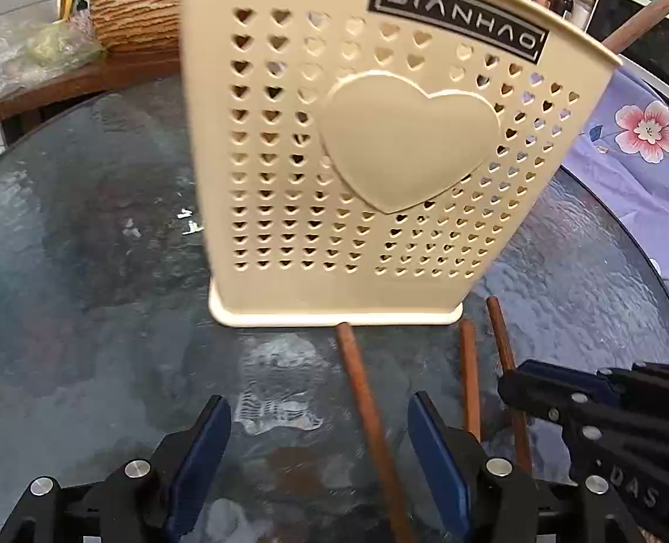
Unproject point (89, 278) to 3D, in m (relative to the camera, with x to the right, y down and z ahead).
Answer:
(-0.136, 0.000, 0.164)

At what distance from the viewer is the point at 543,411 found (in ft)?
0.399

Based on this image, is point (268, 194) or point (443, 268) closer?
point (268, 194)

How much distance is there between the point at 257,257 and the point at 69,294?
0.118m

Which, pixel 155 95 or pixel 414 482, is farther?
pixel 155 95

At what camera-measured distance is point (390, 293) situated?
15.9 cm

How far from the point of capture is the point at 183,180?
0.769 ft

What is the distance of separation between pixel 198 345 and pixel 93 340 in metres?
0.055

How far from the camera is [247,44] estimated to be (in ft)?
0.241

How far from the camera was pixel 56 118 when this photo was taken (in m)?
0.304

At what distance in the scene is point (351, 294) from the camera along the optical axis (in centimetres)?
15.7

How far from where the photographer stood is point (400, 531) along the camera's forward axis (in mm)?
109

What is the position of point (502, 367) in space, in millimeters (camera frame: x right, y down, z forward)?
(91, 50, 172)

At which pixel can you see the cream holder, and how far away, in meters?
[369, 161], 0.104 meters

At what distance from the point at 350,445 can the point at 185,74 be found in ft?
0.468

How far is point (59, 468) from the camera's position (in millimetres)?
96

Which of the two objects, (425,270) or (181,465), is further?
(425,270)

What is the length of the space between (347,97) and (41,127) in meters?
0.424
